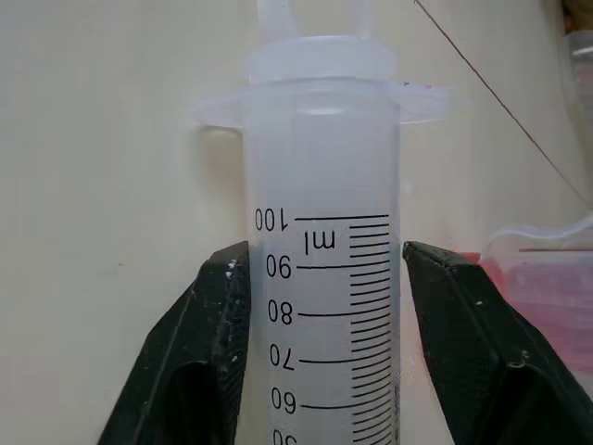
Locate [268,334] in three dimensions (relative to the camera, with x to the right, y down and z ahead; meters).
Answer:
(-0.007, 0.027, 0.089)

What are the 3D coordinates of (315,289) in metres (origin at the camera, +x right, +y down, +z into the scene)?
(0.005, 0.016, 0.084)

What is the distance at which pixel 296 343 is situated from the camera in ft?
0.281

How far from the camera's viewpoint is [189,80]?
9.6 centimetres

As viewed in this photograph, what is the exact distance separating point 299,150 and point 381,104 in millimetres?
24

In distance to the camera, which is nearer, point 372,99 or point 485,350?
point 485,350

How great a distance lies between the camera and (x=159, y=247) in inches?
3.39

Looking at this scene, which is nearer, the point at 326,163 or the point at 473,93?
the point at 326,163

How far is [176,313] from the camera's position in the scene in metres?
0.071

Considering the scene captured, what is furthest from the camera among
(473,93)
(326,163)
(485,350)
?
(473,93)

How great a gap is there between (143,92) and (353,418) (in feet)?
0.314

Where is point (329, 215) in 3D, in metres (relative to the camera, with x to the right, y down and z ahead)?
(0.008, -0.002, 0.083)

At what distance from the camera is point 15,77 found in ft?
0.238

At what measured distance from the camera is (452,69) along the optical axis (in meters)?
0.208

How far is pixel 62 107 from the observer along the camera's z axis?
7.9 cm

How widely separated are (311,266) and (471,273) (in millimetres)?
35

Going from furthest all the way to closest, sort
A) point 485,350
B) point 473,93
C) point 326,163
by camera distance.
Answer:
1. point 473,93
2. point 326,163
3. point 485,350

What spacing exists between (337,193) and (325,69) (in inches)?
1.15

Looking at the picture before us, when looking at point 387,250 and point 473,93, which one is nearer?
point 387,250

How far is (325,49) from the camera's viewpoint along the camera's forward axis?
0.085 metres

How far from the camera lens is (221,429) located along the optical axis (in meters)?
0.065

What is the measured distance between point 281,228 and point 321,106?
0.097 feet
